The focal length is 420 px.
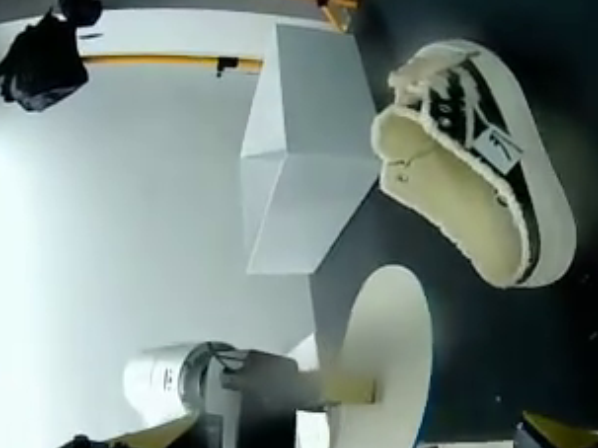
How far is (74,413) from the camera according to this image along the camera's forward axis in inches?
50.98

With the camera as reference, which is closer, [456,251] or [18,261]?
[456,251]

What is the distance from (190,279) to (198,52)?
1183 mm

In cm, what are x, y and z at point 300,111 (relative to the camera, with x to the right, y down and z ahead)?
(0.0, -15.1, 54.6)

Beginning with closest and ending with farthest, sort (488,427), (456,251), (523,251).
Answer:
1. (523,251)
2. (488,427)
3. (456,251)

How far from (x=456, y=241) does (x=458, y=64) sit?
15.3 cm

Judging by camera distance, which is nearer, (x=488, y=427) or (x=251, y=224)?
(x=488, y=427)

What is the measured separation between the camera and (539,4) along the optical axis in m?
0.28

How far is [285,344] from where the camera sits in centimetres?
162.6

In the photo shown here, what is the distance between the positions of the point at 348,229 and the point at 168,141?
1453 mm

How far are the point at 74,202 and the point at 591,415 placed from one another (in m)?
1.90

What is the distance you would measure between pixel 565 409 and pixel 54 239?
6.006 ft

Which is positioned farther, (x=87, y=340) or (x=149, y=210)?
(x=149, y=210)

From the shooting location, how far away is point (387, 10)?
1.841 ft

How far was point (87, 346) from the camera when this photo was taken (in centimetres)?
142.4

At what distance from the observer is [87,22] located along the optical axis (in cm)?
175.5

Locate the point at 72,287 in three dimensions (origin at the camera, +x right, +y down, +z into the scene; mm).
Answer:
(-937, 223, 1507)

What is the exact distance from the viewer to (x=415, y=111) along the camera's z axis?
0.29 m

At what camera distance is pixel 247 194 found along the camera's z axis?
89.7 centimetres

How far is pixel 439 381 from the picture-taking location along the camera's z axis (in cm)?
41.5

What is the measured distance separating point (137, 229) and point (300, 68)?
1.31 m

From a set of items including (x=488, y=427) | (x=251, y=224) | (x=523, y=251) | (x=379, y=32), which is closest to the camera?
(x=523, y=251)

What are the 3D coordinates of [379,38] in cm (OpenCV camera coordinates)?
(11.2, -28.6, 58.2)
